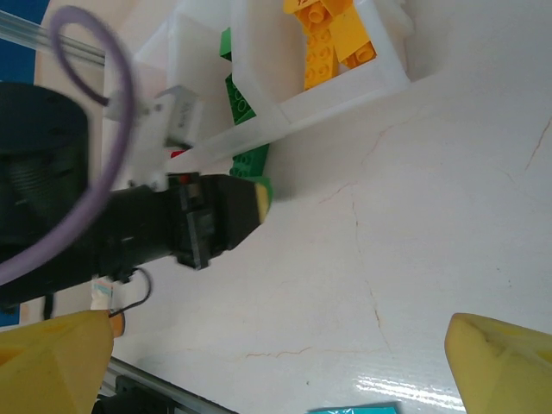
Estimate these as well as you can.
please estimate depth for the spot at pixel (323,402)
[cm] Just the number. 29.4
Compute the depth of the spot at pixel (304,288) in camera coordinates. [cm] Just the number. 31.7
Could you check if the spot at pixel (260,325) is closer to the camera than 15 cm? No.
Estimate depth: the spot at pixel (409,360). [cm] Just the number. 24.3
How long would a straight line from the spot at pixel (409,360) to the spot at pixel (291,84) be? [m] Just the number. 0.249
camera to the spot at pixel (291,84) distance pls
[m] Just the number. 0.315
